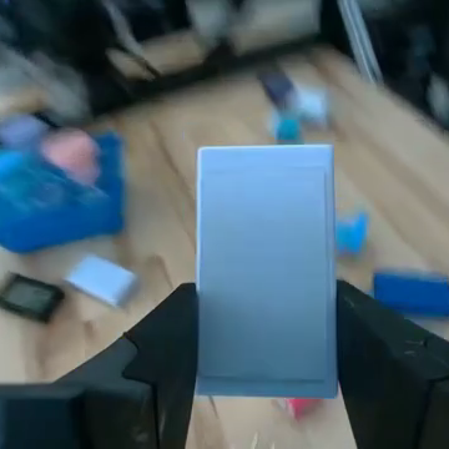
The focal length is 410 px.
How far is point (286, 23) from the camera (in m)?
0.69
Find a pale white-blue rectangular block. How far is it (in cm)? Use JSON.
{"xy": [265, 185], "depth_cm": 10.4}
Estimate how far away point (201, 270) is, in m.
0.10
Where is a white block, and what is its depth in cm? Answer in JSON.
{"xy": [97, 276], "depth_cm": 38.4}
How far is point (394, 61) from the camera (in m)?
0.70
